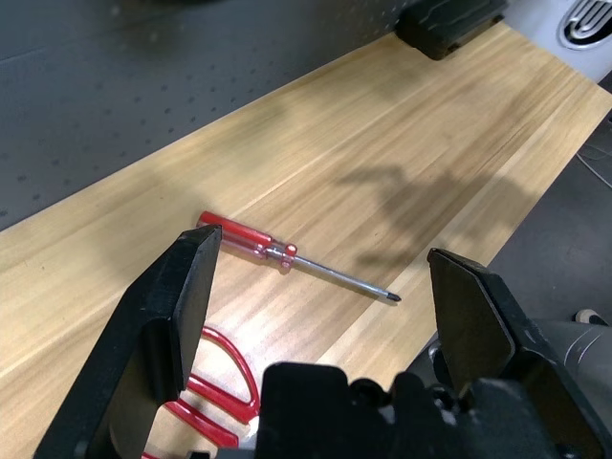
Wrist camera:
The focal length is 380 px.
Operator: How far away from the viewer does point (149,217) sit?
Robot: 12.7 inches.
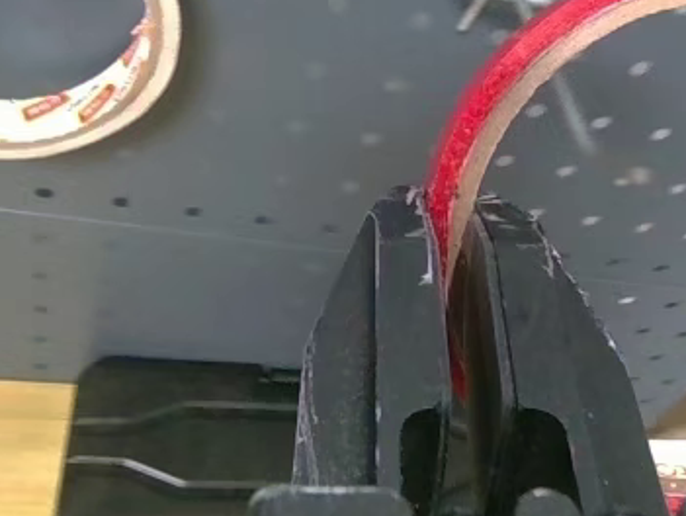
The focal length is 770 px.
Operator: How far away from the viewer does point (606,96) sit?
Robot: 9.5 inches.
